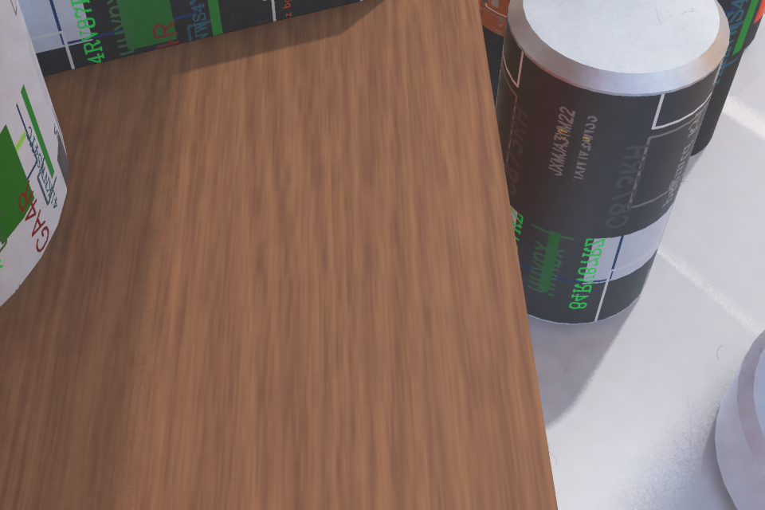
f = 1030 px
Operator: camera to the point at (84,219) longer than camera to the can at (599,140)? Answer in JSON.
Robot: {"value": false}
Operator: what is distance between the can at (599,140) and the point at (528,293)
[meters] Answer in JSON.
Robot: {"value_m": 0.083}
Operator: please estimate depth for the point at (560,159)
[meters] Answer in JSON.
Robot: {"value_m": 0.314}
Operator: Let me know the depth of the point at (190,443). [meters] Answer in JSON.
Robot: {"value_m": 0.156}
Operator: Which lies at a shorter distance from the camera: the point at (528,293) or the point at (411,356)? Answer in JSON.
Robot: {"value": "point at (411,356)"}
